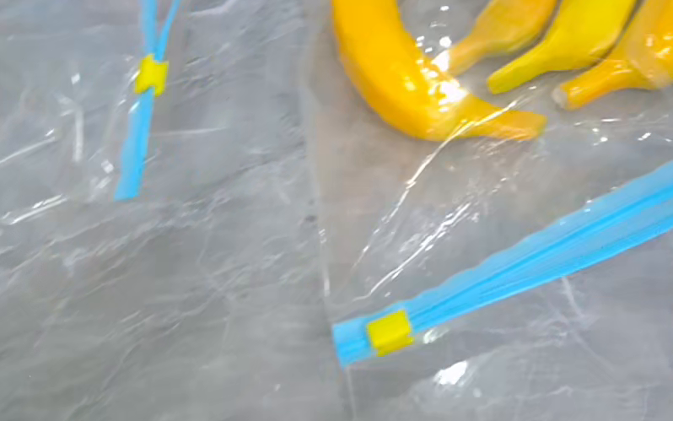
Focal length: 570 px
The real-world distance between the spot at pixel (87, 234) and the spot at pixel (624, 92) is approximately 25.5 cm.
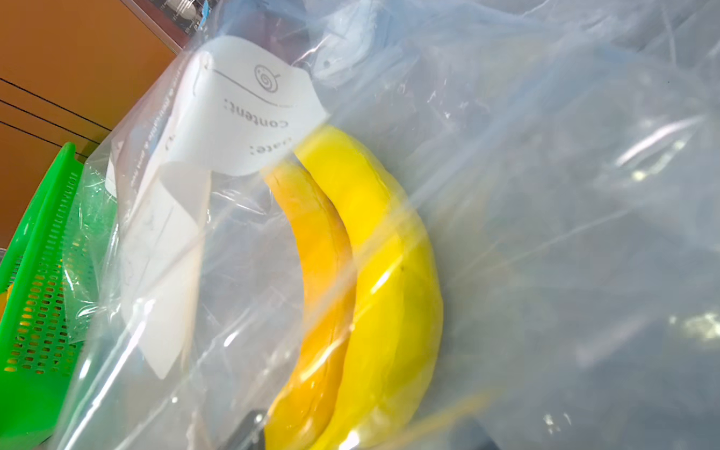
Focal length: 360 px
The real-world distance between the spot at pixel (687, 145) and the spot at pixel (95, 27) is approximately 59.6 cm.
